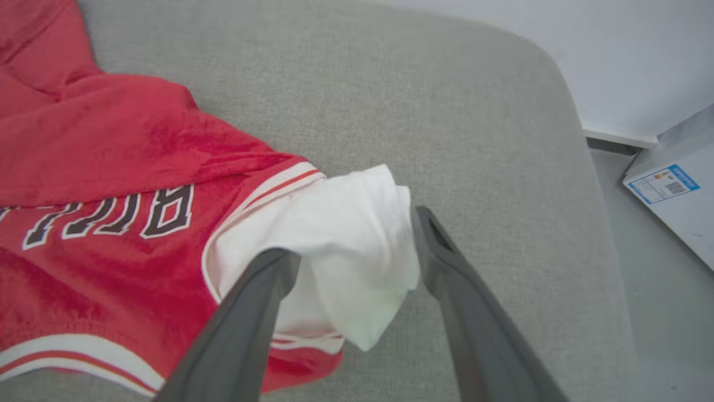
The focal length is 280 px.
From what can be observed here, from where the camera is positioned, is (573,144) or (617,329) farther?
(573,144)

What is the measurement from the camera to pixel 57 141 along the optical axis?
0.158 meters

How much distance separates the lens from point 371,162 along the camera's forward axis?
203 mm

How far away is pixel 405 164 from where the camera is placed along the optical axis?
0.206 m

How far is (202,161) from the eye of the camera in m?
0.176

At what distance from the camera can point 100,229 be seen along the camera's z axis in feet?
0.497

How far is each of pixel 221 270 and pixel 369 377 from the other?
106mm

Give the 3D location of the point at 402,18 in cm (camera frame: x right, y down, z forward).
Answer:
(4.8, -18.3, 27.6)

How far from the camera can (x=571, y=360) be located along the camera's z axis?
0.171 meters

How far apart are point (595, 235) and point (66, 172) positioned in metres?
0.373

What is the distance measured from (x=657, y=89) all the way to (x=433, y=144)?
0.652 metres

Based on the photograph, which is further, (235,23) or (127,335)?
(235,23)

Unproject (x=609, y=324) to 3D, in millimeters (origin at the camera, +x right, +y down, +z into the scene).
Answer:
(179, 89, 182)

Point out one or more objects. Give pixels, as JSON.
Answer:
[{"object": "white box", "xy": [675, 190]}]

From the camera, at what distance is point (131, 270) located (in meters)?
0.146

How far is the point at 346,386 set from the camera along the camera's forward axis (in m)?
0.154

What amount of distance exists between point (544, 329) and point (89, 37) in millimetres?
412

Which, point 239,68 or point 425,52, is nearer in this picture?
point 239,68
